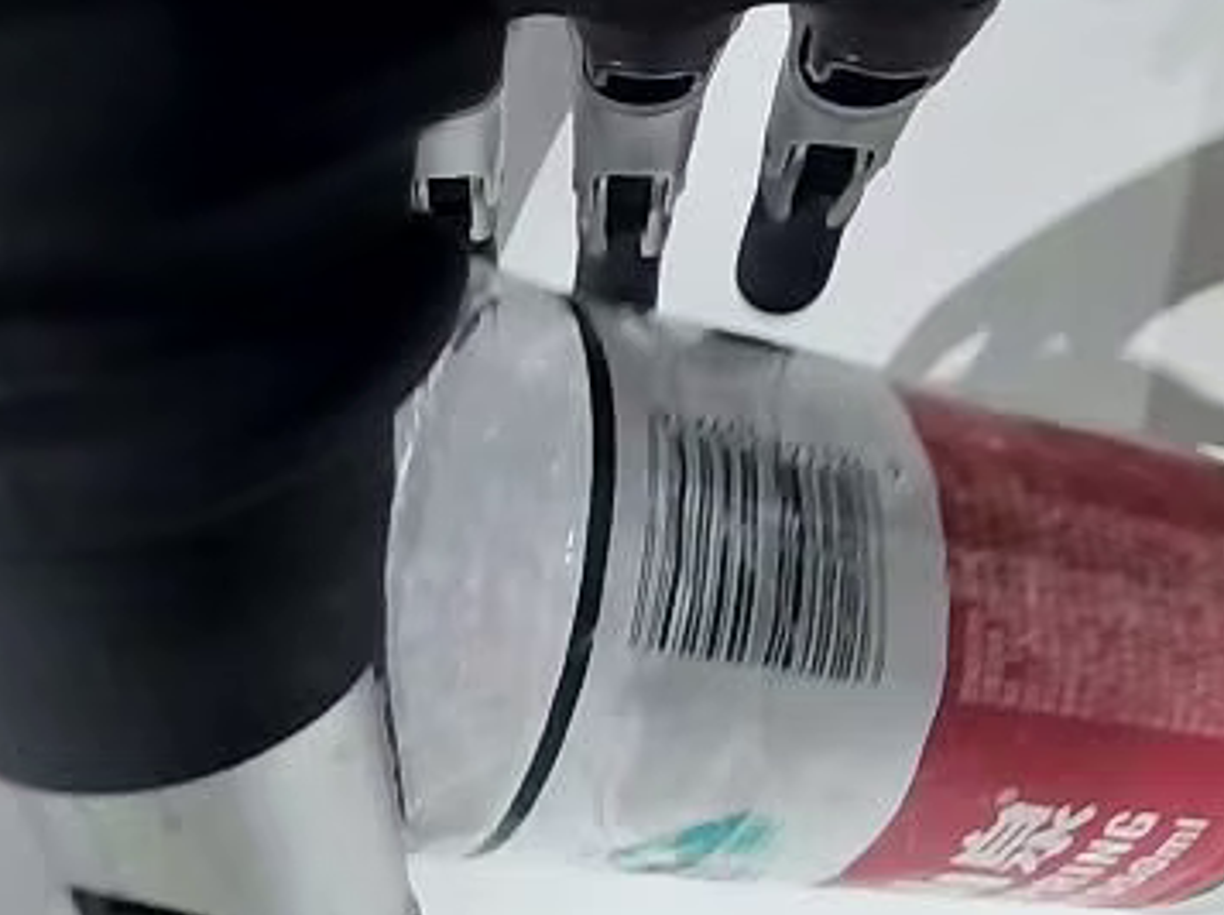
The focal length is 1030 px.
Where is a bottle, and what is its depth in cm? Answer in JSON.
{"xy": [752, 608], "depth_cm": 9.1}
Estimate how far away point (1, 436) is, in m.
0.05
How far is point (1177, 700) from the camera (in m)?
0.10
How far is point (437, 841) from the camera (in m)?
0.09
